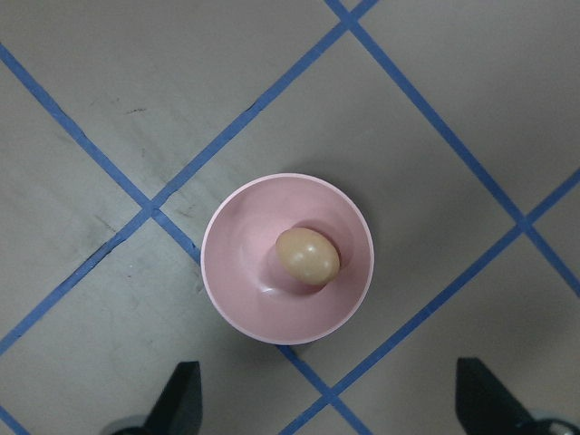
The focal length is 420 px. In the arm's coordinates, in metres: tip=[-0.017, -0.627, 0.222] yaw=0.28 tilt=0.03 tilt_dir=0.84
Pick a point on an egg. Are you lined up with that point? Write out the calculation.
Egg: at (309, 257)
Going straight down, the gripper lands at: (302, 267)
Gap right in the image ≈ 0.007 m
Gap up in the image ≈ 0.009 m
Image right, in the arm's axes = (cos(yaw), sin(yaw)) = (cos(0.28), sin(0.28)) = (0.961, 0.276)
Image up, in the arm's axes = (-sin(yaw), cos(yaw)) = (-0.276, 0.961)
Move = gap right × image right + gap up × image up = 0.007 × (0.961, 0.276) + 0.009 × (-0.276, 0.961) = (0.004, 0.011) m
New position = tip + move = (-0.017, -0.627) + (0.004, 0.011) = (-0.013, -0.616) m
Length of the move = √(0.004² + 0.011²) = 0.012 m
Lined up (within 0.02 m)? 0.012 < 0.02, so yes
